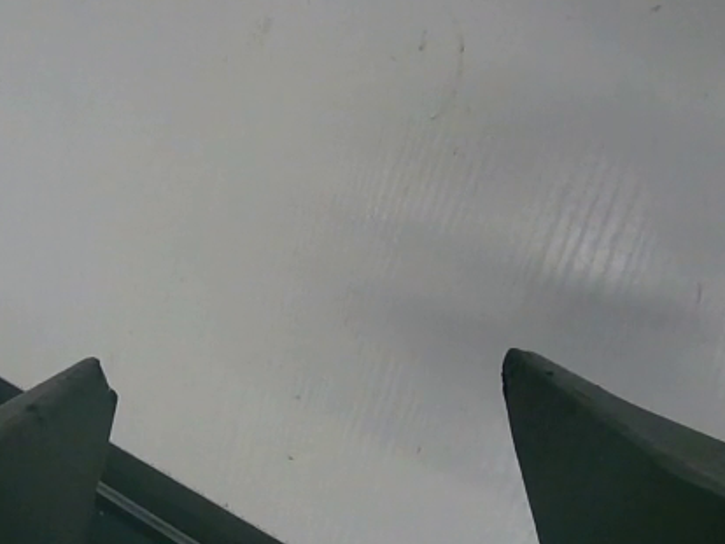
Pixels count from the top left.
Operator: Of the point at (25,453) and the point at (174,520), which is a longer way from the camera?
Robot: The point at (174,520)
Operator: Of the point at (394,2) and the point at (76,527), which is a longer way from the camera?
Robot: The point at (394,2)
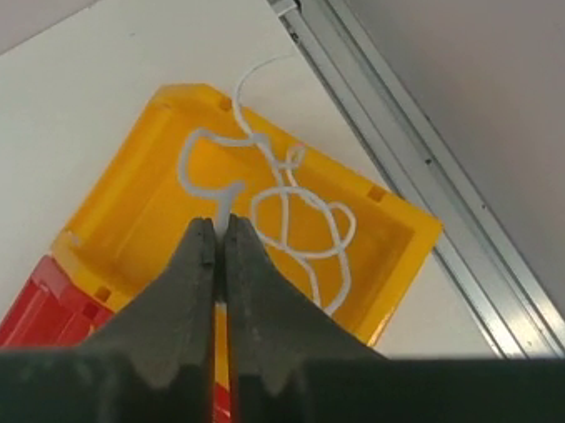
Operator: Of the point at (400,225) and the point at (267,85), which is a longer way from the camera?
Robot: The point at (267,85)
Operator: Of the point at (559,132) and the point at (170,194), which is a longer way from the camera?
Robot: The point at (170,194)
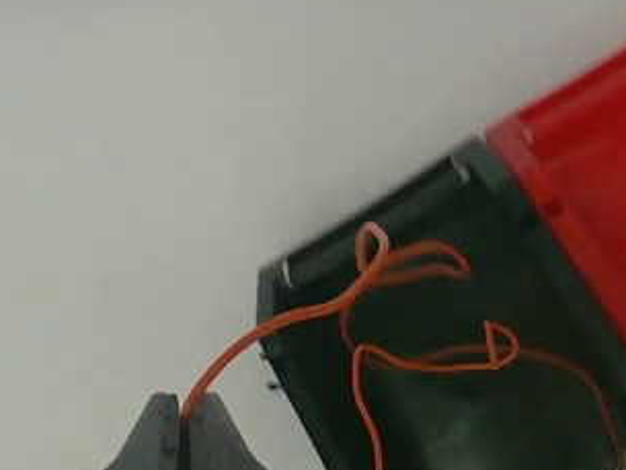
Operator: Of the point at (183,321) and the point at (528,224), which is a longer way from the camera?
Robot: The point at (183,321)
Operator: Of the point at (549,466) and the point at (79,230), which is a longer way from the camera?
Robot: The point at (79,230)
